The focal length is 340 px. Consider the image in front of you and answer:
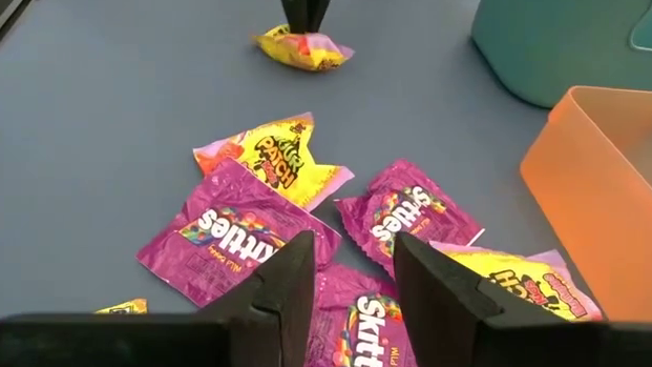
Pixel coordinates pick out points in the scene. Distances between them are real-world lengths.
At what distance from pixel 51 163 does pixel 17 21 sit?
15.6 centimetres

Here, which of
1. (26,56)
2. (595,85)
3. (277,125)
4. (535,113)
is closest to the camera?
(277,125)

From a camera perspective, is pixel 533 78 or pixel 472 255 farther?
pixel 533 78

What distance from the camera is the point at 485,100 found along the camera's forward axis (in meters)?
0.314

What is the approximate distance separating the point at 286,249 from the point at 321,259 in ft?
0.306

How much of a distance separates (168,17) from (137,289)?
0.247 metres

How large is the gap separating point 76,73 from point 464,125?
298 mm

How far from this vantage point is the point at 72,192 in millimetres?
184

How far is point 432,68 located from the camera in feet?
1.081

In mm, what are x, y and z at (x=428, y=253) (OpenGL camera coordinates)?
(26, -18, -88)

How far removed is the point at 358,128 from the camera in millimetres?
258

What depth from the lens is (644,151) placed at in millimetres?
267

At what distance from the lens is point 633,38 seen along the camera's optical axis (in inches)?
10.01

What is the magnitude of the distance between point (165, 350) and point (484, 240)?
216 millimetres

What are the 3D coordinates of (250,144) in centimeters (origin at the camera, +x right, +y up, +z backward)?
(-4.7, 2.4, -21.1)

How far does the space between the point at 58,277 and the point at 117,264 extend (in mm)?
24

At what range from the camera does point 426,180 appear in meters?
0.236

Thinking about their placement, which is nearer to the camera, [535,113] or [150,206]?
[150,206]

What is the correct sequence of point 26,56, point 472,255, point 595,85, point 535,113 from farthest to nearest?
1. point 535,113
2. point 595,85
3. point 26,56
4. point 472,255

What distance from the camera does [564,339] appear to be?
0.137 feet

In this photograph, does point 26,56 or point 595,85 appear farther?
point 595,85

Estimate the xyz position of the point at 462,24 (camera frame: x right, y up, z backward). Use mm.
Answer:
(161, 187, -400)

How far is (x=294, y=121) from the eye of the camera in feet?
0.730
